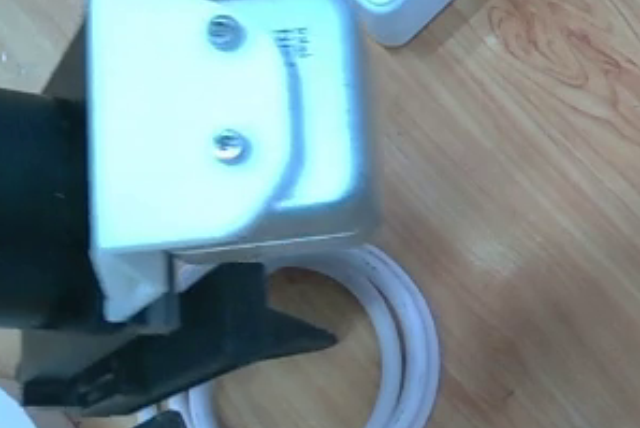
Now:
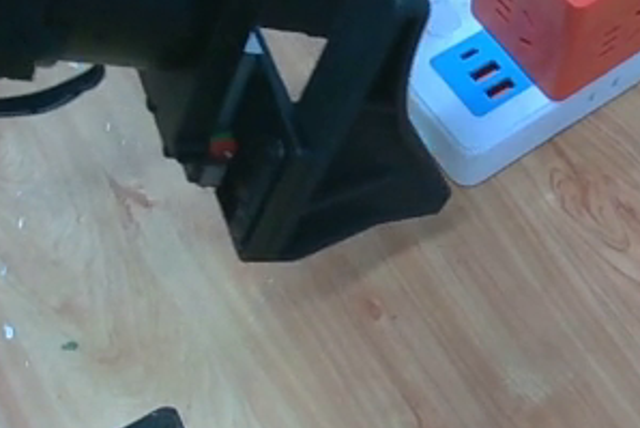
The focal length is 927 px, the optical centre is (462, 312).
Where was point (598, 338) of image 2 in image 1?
[565, 192]
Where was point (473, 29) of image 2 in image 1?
out of view
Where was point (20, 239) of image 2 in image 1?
out of view
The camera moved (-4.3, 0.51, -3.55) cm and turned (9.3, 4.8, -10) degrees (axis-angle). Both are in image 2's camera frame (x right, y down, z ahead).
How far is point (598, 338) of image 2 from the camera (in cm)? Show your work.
Match in image 1: (565, 192)
Lens distortion: small
Without the rotation = (565, 192) rotated by (-9.3, -4.8, 10) degrees = (493, 355)
Parallax in x = 493 − 598 = -105 px
Pixels from centre = 493 − 462 = 31 px
Depth = (focal length × move right − pixels from centre × move ahead) ÷ parallax = (927 × (-4.3) − 31 × (-3.55)) ÷ (-105) = (-3986.1 − (-110.05)) ÷ (-105) = -3876.05 ÷ (-105) = 36.9 cm
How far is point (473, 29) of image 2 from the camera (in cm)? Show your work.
Match in image 1: out of view, so can't triangulate
Estimated depth ≈ 38.2 cm
